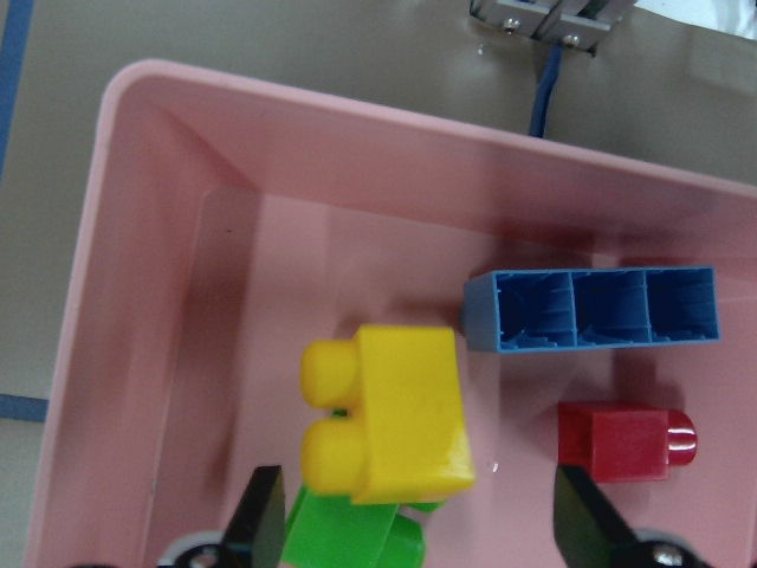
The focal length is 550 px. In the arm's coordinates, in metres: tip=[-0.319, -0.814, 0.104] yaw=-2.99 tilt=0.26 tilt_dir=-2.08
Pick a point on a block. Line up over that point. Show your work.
Block: at (398, 449)
Going straight down, the gripper lands at: (404, 459)
Gap right in the picture ≈ -0.002 m
Gap up in the picture ≈ 0.003 m
Picture right, in the arm's axes = (cos(yaw), sin(yaw)) = (cos(-2.99), sin(-2.99)) = (-0.989, -0.151)
Picture up, in the arm's axes = (-sin(yaw), cos(yaw)) = (0.151, -0.989)
Move = gap right * picture right + gap up * picture up = -0.002 * (-0.989, -0.151) + 0.003 * (0.151, -0.989) = (0.002, -0.003) m
Target = tip + move = (-0.319, -0.814) + (0.002, -0.003) = (-0.317, -0.817) m
Length of the move = sqrt(0.002^2 + (-0.003)^2) = 0.004 m
Lined up before the move (within 0.02 m)? 0.004 < 0.02, so yes
